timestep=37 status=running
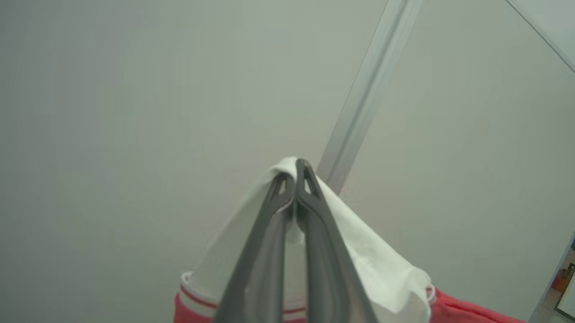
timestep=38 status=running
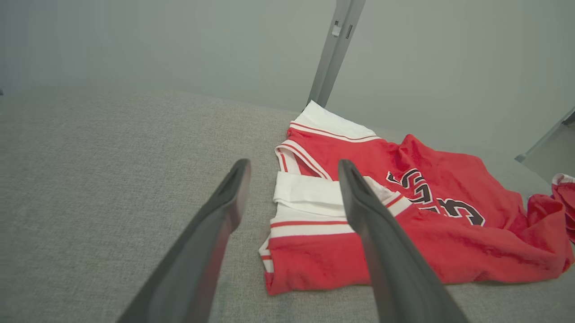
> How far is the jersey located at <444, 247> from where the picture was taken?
~21.1 centimetres
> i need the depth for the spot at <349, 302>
~17.5 centimetres
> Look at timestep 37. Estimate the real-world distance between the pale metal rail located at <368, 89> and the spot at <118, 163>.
~42.8 centimetres
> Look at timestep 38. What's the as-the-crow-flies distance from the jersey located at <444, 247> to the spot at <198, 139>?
~29.9 centimetres
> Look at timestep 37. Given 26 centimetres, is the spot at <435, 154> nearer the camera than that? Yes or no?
no
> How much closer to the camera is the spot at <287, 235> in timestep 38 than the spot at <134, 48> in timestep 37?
13.8 centimetres
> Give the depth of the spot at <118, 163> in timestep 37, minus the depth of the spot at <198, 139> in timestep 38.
5.8 centimetres
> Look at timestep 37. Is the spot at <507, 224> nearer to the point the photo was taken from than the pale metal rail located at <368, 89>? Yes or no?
no
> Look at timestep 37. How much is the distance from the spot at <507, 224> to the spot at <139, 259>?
~77.8 centimetres
